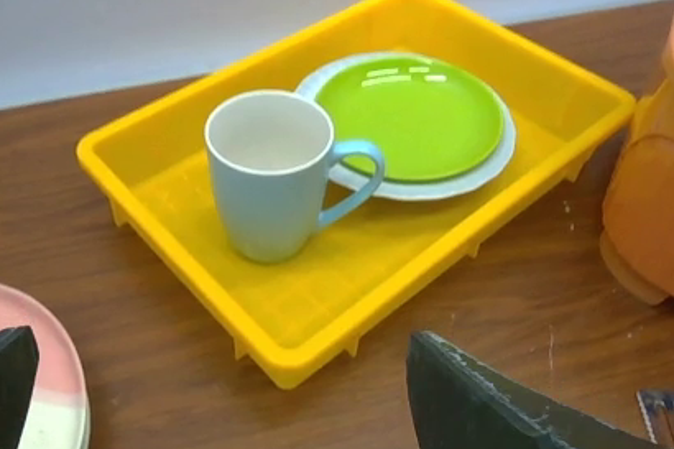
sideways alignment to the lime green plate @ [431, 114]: Right 6.1 inches
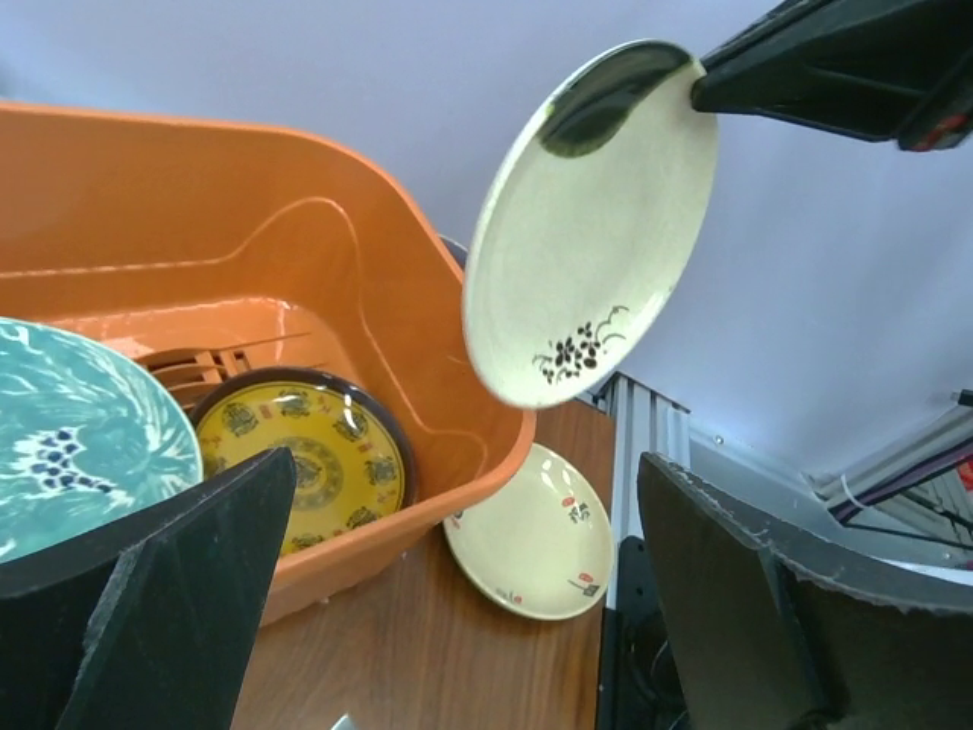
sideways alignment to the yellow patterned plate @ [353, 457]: Left 3.6 inches
